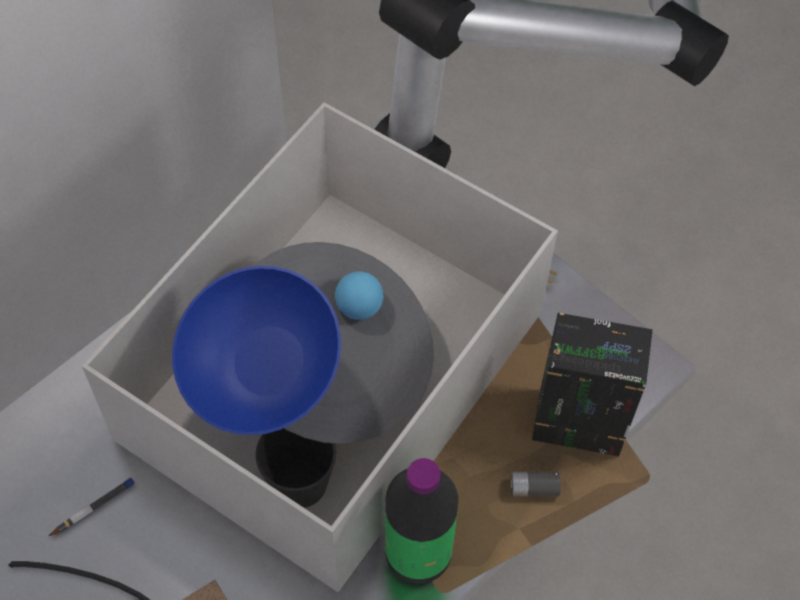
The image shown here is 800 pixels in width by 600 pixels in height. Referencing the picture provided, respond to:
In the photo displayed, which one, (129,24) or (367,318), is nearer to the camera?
(367,318)

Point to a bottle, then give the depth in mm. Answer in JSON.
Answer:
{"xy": [420, 522], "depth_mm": 1200}

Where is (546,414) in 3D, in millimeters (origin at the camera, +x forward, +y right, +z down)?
(1353, 153, 119)

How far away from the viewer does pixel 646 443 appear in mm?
2261

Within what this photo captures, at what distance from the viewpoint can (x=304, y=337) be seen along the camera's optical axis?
130.9 centimetres

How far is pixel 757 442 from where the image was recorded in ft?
7.428

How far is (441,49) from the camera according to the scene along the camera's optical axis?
1314 millimetres

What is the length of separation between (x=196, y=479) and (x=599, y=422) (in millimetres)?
418

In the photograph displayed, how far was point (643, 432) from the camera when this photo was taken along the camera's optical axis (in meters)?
2.272

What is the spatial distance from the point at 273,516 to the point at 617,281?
1312 millimetres

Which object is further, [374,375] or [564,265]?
[564,265]

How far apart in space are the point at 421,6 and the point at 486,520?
1.748 ft

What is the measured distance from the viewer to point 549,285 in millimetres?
1515

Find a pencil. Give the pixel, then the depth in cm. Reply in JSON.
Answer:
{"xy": [93, 506], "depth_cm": 136.0}

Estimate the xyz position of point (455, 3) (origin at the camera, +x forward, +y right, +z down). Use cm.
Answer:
(128.5, 5.5, -29.3)

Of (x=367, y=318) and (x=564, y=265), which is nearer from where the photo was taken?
(x=367, y=318)

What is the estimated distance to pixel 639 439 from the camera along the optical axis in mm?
2265

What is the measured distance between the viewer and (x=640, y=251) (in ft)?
8.090

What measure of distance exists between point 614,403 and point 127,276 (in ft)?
2.750
